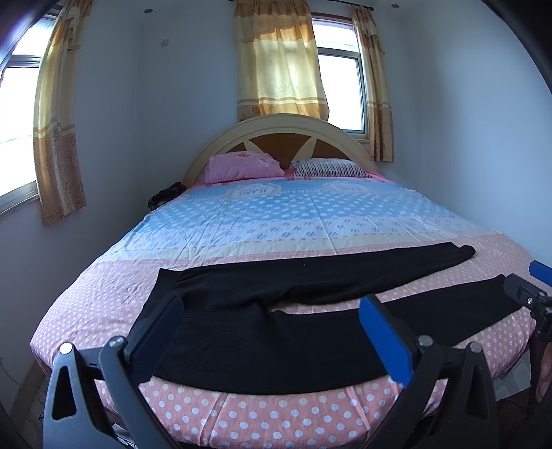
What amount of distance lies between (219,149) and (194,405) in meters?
1.972

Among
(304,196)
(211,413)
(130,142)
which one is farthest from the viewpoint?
(130,142)

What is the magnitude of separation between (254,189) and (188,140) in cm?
112.7

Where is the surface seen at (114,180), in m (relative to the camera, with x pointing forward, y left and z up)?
(1.407, 1.337, 0.479)

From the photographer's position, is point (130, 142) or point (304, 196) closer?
point (304, 196)

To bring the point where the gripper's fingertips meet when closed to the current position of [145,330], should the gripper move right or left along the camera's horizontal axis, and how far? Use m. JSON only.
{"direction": "left", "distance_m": 0.053}

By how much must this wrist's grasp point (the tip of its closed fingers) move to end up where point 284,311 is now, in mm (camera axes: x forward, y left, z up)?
(221, -26, -97)

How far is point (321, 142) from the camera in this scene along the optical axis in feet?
5.899

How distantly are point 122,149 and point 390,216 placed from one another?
212.6cm

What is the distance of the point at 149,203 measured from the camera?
63.94 inches

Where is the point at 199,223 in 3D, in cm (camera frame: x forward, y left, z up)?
(79.9, 27.3, 4.8)

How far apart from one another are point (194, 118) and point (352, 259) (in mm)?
1970

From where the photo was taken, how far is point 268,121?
1720 mm

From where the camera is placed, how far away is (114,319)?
1.046ft

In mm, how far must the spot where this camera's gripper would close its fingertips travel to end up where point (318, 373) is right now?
193

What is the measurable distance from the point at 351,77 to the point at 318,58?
41.9cm

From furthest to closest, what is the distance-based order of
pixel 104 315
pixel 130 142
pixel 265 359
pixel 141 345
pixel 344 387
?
pixel 130 142 > pixel 104 315 > pixel 265 359 > pixel 344 387 > pixel 141 345

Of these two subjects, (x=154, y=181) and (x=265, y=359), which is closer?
(x=265, y=359)

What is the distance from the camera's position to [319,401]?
7.87 inches

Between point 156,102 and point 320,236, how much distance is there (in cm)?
214.2

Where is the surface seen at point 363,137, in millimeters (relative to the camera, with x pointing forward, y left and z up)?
(1828, -961, 996)

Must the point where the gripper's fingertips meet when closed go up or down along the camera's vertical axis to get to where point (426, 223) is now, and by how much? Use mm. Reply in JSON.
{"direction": "up", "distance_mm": 81}

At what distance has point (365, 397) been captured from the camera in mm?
191

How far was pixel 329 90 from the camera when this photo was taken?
1697mm

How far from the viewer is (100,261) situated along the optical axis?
21.92 inches

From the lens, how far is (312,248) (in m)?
0.560
